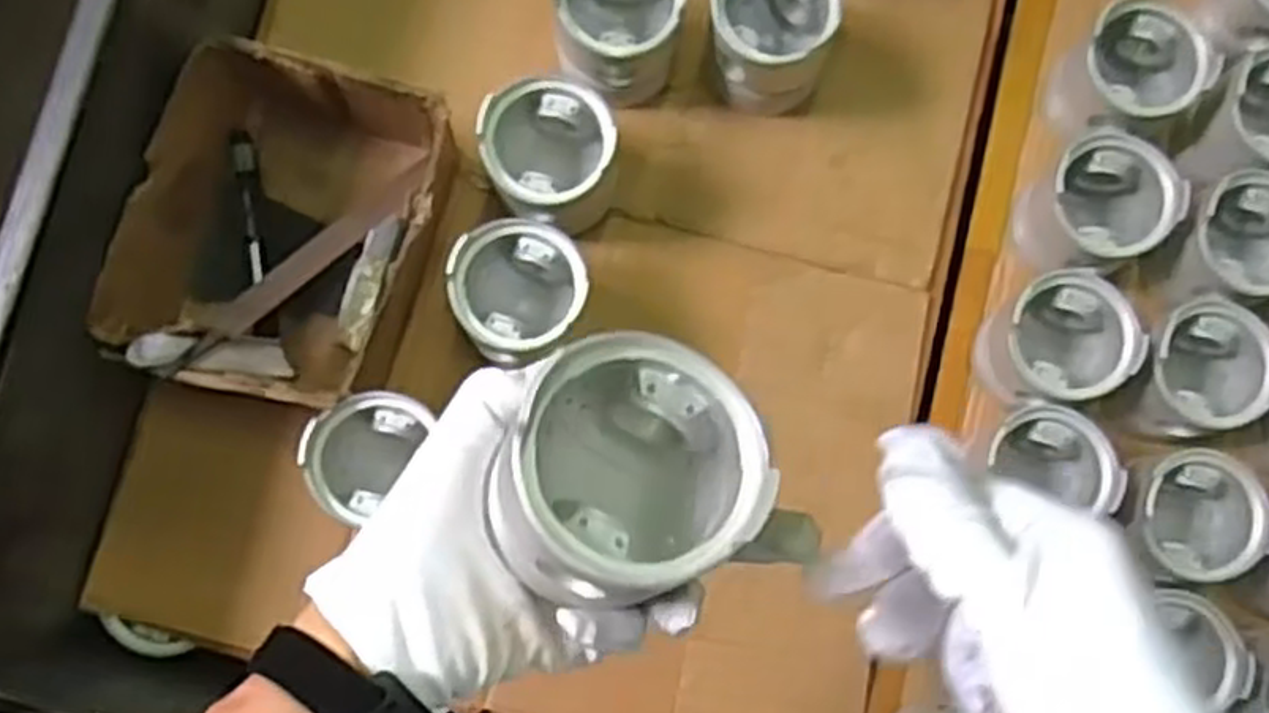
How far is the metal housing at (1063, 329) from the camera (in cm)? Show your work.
Endpoints: (978, 344), (1148, 343)
Real size ≈ 11.5 cm
Size in pixels = √((1148 - 978)² + (344 - 343)²) = 170 px
Focal length ≈ 1090 px
Distance from the camera = focal length · real size / size in pixels = 1090 · 11.5 / 170 = 73.7 cm
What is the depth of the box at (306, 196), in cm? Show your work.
Endpoints: (318, 61), (214, 391)
Real size ≈ 23.1 cm
Size in pixels = √((318 - 214)² + (391 - 61)²) = 346 px
Distance from the camera = focal length · real size / size in pixels = 1090 · 23.1 / 346 = 72.8 cm
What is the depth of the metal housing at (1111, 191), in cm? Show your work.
Endpoints: (1016, 202), (1190, 202)
Real size ≈ 12.0 cm
Size in pixels = 1190 - 1016 = 174 px
Distance from the camera = focal length · real size / size in pixels = 1090 · 12.0 / 174 = 75.2 cm
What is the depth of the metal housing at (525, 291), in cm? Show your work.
Endpoints: (515, 218), (515, 365)
Real size ≈ 9.8 cm
Size in pixels = 365 - 218 = 147 px
Distance from the camera = focal length · real size / size in pixels = 1090 · 9.8 / 147 = 72.7 cm
